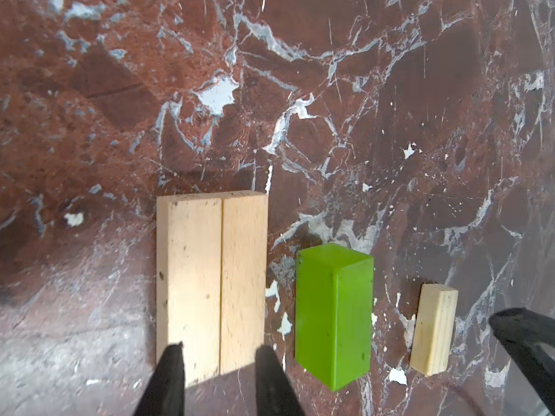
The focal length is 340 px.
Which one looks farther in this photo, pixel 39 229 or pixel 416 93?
pixel 416 93

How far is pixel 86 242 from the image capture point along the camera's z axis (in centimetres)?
12.5

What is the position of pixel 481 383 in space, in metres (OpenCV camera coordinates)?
(0.197, 0.159, 0.396)

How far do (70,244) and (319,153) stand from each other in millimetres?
135

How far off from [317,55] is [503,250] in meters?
0.306

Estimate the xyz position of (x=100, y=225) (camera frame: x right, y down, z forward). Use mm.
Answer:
(-69, 6, 127)

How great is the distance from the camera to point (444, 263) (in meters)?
0.313

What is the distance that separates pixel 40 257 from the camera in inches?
4.53

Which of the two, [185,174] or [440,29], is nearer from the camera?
[185,174]

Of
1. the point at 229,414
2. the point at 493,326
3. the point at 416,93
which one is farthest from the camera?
the point at 416,93

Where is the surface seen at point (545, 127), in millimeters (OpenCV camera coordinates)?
(286, -85, 417)

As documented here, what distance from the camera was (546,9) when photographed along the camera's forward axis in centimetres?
37.7

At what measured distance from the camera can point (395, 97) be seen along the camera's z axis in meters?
0.237

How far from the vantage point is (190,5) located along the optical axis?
0.135 meters

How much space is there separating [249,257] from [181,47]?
0.091 metres

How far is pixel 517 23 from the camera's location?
1.119 ft

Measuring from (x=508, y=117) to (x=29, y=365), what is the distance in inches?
16.06

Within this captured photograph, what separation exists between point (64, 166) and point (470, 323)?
1.210 ft

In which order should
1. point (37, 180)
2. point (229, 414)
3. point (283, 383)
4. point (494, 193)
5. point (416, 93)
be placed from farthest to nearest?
point (494, 193) > point (416, 93) > point (229, 414) > point (37, 180) > point (283, 383)

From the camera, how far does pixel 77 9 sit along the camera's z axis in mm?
108

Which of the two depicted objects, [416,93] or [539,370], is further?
[416,93]

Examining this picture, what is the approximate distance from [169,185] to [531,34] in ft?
1.295

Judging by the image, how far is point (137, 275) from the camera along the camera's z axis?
140 mm
